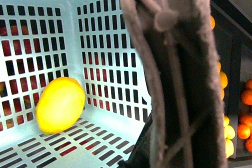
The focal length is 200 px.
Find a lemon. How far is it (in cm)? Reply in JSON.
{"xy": [60, 105], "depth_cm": 28.5}
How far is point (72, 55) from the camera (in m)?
0.333
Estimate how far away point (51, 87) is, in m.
0.287
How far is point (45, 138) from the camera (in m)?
0.292
